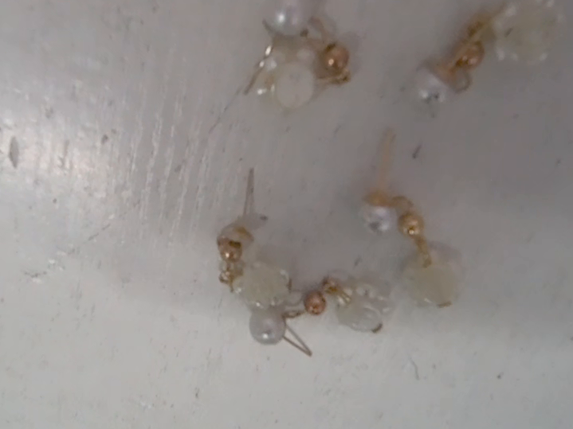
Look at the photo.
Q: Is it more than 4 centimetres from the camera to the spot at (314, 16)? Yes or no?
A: Yes.
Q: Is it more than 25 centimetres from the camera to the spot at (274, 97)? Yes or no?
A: No.
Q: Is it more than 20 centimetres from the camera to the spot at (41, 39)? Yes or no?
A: No.
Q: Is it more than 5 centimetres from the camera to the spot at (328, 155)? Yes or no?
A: Yes.
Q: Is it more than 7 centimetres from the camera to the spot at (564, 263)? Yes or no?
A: Yes.
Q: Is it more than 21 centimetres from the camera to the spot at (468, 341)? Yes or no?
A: No.
